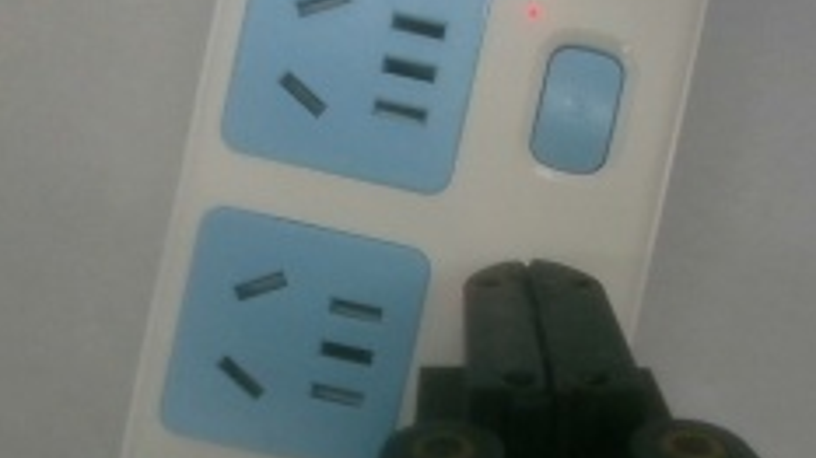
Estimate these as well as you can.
If the photo were a map with north at the top, would the small blue switch seen at (569, 138) be north of the white power strip seen at (460, 5)?
no
Splitting the image down the middle, would the left piece hold more or less of the small blue switch seen at (569, 138) than the right piece?
less
If the gripper is at the image centre, which way, right or left, must it move in the image to get away from the small blue switch seen at (569, 138)?
left
